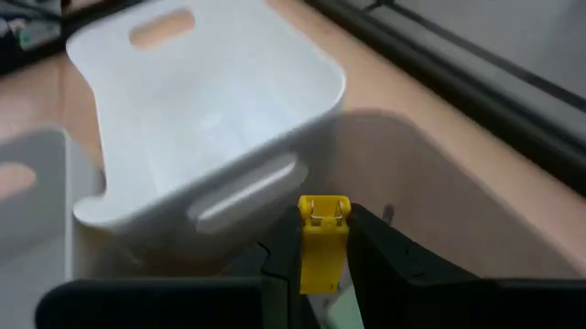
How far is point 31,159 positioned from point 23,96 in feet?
0.82

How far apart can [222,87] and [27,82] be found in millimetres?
270

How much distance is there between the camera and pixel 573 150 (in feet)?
0.56

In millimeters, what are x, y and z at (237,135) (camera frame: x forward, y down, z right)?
(246, -26, -47)

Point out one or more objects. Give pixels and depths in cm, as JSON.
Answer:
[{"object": "small yellow stapler", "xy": [322, 219], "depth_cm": 10.1}]

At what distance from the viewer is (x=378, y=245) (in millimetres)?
73

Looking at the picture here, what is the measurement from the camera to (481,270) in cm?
15.7

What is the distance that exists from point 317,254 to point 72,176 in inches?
4.79

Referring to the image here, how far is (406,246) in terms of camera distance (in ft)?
0.24

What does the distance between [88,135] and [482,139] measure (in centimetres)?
33.9

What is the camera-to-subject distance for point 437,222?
176mm

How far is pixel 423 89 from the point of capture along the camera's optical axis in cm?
24.1

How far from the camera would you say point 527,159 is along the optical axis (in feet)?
0.61

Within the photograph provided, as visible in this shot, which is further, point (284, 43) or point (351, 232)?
point (284, 43)

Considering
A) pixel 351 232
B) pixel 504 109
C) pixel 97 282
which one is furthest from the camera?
pixel 504 109

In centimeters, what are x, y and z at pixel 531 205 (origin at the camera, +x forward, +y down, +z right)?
(17.2, 2.2, 13.9)

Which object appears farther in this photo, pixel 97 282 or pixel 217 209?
pixel 217 209

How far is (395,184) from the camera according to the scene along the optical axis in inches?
5.90
